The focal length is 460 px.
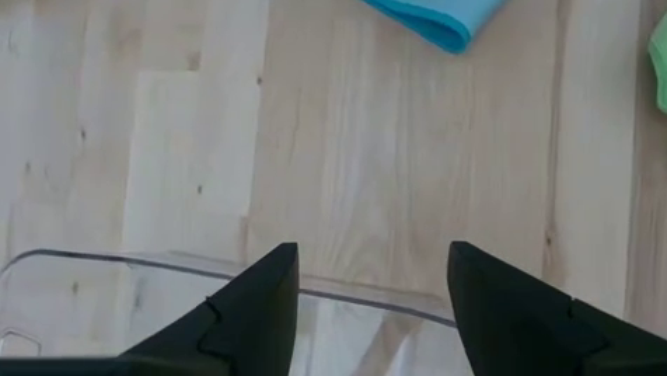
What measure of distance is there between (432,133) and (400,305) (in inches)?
4.32

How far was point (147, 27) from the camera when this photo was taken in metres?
0.326

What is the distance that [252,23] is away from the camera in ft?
1.025

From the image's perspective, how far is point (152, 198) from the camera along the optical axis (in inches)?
12.51

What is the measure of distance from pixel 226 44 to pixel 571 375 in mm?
303

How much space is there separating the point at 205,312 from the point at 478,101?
0.825 feet

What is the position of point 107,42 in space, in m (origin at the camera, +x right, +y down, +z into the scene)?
(-0.166, -0.107, 0.331)

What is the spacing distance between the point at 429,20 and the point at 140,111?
0.685 ft

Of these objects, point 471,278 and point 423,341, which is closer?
point 471,278

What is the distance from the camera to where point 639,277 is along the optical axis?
10.32 inches

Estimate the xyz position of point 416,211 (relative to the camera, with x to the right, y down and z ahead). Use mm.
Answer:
(53, 15, 286)

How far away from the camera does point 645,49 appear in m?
0.269

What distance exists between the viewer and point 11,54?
344mm

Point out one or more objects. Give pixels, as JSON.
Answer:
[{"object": "clear basket", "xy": [93, 298]}]

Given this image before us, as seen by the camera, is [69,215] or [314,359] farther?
[69,215]

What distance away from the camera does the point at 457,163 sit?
0.284m

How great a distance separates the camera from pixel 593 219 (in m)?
0.268

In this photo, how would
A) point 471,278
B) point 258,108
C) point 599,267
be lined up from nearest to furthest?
point 471,278 → point 599,267 → point 258,108
